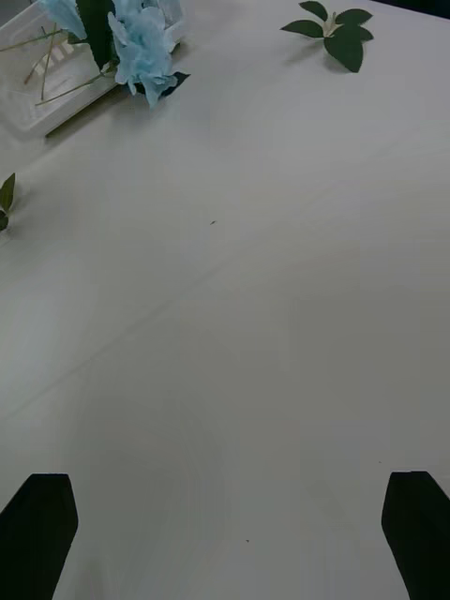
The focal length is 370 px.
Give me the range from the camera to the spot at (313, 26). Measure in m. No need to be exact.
It's roughly 0.48 m from the lens.
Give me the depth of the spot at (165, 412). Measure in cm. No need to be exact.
About 31 cm.
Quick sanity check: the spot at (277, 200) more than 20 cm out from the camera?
Yes.
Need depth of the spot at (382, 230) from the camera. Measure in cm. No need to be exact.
The camera is 31 cm from the spot at (382, 230).
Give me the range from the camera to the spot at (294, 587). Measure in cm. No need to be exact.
It's 22 cm away.
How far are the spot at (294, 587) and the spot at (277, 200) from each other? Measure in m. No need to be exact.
They're about 0.32 m apart.
